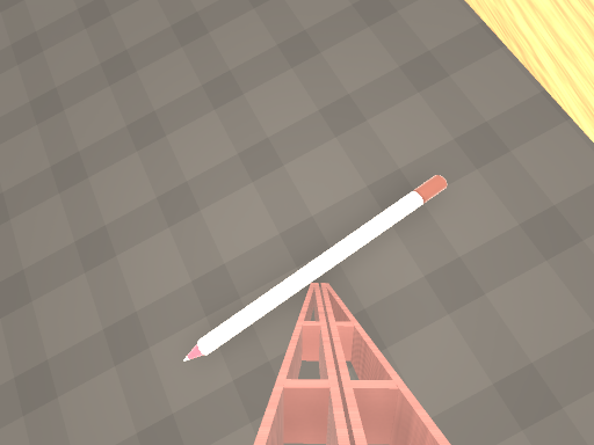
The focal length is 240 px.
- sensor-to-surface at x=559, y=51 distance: 11.9 centimeters
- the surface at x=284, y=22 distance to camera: 13.6 centimeters
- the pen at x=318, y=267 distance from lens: 10.3 centimeters
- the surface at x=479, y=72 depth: 12.0 centimeters
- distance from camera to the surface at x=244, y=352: 10.6 centimeters
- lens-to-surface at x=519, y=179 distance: 10.9 centimeters
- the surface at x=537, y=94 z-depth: 11.5 centimeters
